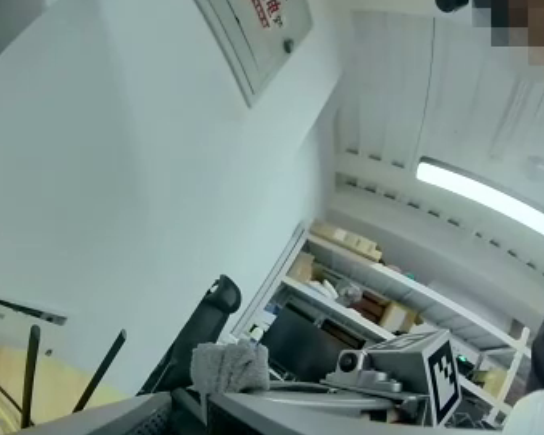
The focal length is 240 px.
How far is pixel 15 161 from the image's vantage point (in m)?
0.267

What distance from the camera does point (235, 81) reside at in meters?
0.709

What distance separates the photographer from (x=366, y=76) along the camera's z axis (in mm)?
1986

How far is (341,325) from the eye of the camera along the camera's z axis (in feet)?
8.104

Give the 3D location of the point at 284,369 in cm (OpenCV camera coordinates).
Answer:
(15.1, 110.3, 159.6)

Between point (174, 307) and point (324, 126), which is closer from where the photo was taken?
point (174, 307)

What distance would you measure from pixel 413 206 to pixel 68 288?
11.294 ft

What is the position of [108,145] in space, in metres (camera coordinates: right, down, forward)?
(-0.321, -0.167, 0.426)

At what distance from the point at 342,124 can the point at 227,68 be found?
7.037 feet

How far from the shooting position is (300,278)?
2.183 m

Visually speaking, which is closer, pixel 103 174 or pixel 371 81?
pixel 103 174

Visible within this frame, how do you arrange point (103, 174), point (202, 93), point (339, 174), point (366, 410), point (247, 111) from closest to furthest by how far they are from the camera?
1. point (366, 410)
2. point (103, 174)
3. point (202, 93)
4. point (247, 111)
5. point (339, 174)

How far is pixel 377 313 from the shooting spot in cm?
246.0

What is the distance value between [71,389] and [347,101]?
269.7 centimetres

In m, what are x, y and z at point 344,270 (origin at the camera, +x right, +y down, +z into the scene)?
(0.779, 0.536, 2.605)

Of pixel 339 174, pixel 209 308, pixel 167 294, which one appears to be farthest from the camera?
pixel 339 174

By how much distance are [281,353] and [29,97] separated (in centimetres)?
192.3

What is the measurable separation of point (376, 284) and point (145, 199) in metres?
2.449

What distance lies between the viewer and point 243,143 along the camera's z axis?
835mm

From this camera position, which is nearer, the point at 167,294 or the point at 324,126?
the point at 167,294

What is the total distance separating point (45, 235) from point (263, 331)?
171.6cm

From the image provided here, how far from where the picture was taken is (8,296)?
0.274m

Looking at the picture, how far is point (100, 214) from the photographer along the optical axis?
0.445 meters
